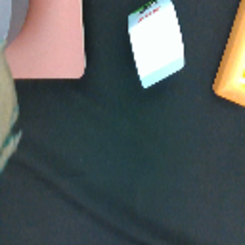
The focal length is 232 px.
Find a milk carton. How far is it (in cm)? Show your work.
Pixel: (156, 45)
Edges: (132, 48), (180, 37)
Apparent size = √((180 − 132)² + (48 − 37)²) = 49 px
Physical size ≈ 5.1 cm
Distance = focal length × physical size ÷ apparent size = 232 × 5.1 ÷ 49 = 24.1 cm
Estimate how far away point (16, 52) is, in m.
0.282
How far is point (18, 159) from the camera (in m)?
0.347
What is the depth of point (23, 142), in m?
0.339
